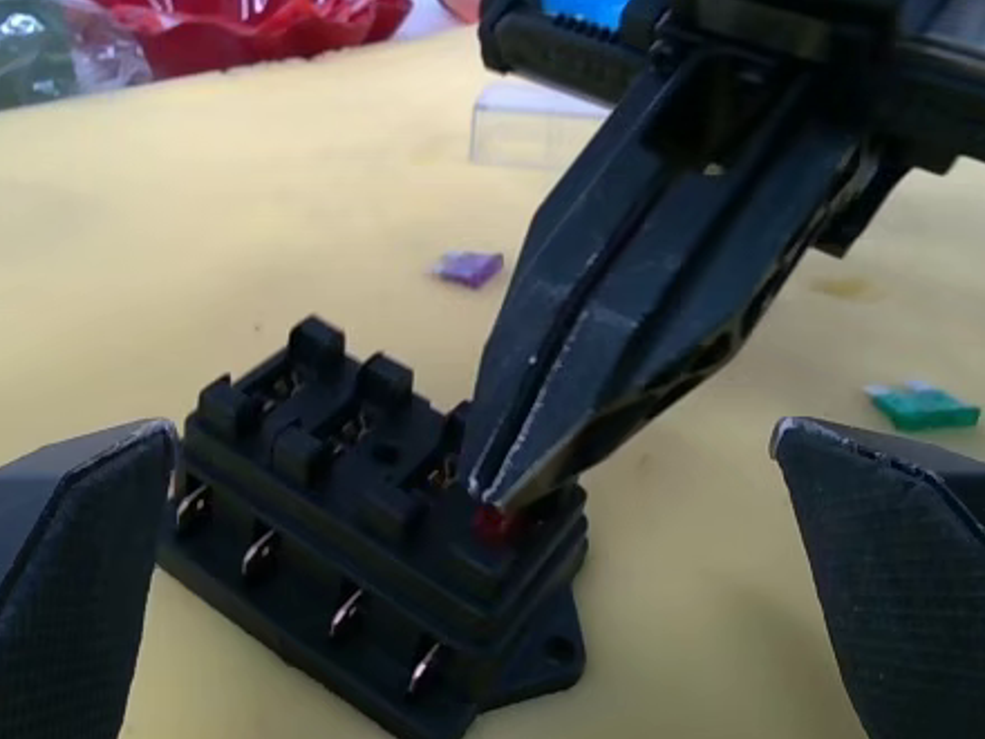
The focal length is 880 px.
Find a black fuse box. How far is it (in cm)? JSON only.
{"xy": [327, 525], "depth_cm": 14.3}
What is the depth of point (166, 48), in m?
0.503
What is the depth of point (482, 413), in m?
0.125
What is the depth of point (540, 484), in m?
0.120
